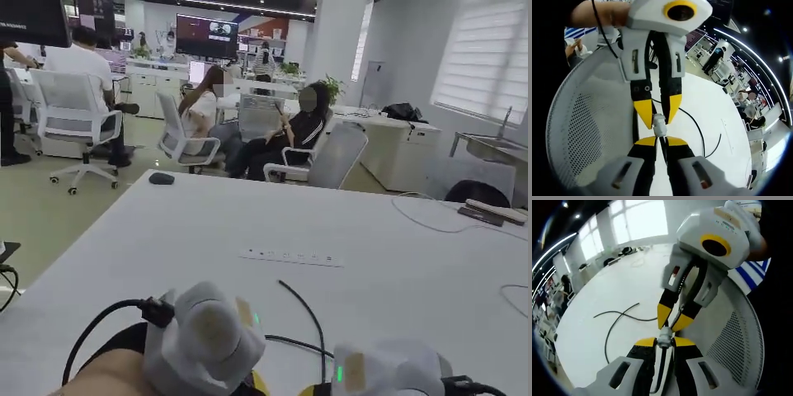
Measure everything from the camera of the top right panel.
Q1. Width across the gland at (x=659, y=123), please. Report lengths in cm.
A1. around 1.6 cm

